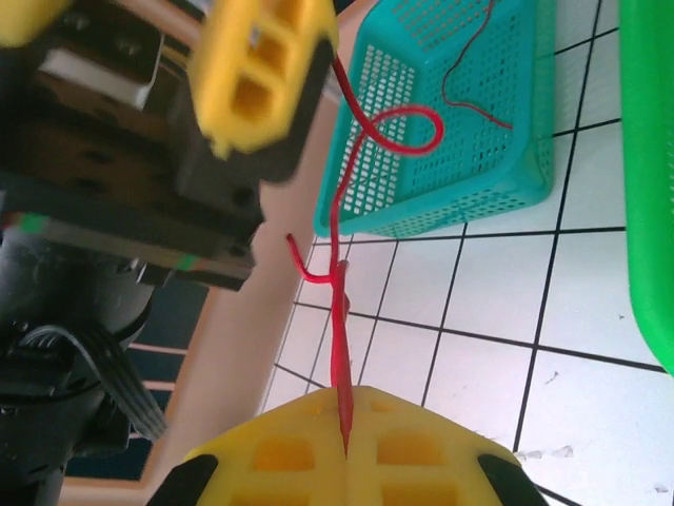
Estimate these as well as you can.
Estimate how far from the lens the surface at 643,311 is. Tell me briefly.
Roughly 19.9 cm from the viewpoint.
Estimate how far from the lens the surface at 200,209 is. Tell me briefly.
Roughly 10.5 cm from the viewpoint.
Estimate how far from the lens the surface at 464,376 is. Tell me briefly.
Roughly 37.7 cm from the viewpoint.
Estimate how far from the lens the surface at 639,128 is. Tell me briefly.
Roughly 23.1 cm from the viewpoint.
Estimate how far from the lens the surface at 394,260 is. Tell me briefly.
Roughly 51.2 cm from the viewpoint.
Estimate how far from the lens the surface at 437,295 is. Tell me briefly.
Roughly 43.7 cm from the viewpoint.
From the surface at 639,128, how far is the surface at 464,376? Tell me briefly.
roughly 23.9 cm
